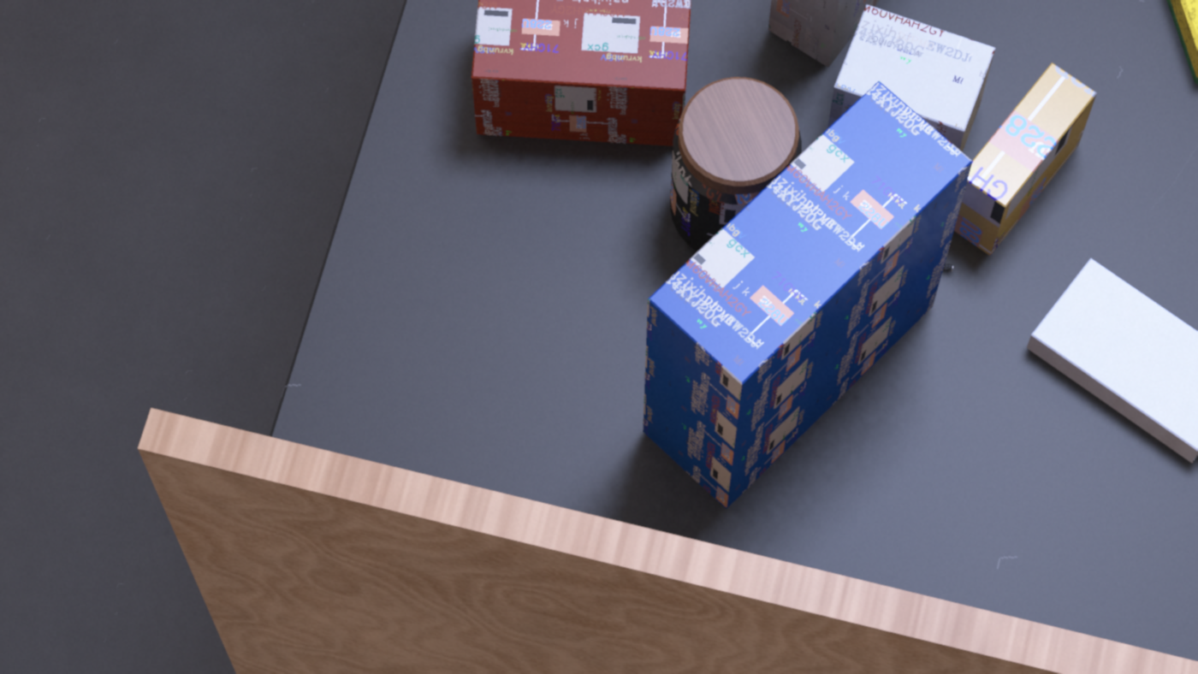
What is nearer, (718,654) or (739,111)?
(718,654)

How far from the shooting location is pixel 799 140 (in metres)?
1.588

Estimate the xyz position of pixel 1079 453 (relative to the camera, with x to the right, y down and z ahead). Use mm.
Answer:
(254, 62, 1616)

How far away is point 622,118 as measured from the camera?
5.414 ft

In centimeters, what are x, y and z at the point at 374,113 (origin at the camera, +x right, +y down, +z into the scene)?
(-12.4, -12.4, 168.7)

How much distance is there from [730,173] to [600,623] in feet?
0.836

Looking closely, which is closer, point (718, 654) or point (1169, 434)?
point (718, 654)

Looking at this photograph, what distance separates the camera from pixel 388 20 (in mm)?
2595

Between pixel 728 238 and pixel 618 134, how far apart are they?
23.2cm

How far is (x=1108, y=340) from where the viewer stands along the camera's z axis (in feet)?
5.304

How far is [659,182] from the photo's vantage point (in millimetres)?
1672

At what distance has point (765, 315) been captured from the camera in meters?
1.439

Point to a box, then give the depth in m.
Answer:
(800, 293), 1.442 m

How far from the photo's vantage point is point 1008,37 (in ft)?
5.589

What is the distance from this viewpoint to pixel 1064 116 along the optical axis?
63.46 inches

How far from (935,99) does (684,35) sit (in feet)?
0.450

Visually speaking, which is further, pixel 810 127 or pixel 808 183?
pixel 810 127

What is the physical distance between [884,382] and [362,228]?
29.5 cm
